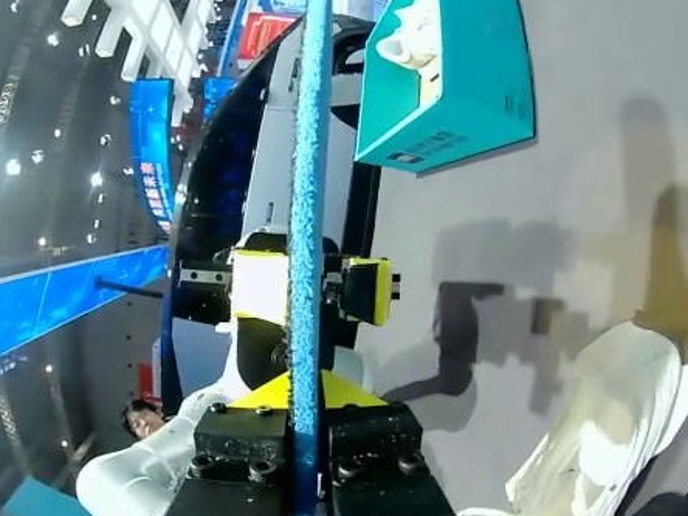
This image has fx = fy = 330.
Operator: Of the spot at 354,192 and the spot at 109,361, which one is farther from the camera?
Robot: the spot at 109,361
Operator: please estimate depth for the spot at 509,19
Robot: approximately 31.3 cm
Operator: Tell me the distance from the viewpoint to the spot at 391,174.
Robot: approximately 85.1 cm
Operator: Distance between the spot at 391,174 and the spot at 510,92 please
Robot: approximately 53.9 cm
Operator: Please report the distance between the lens and the spot at 130,180.
Robot: approximately 590.2 cm
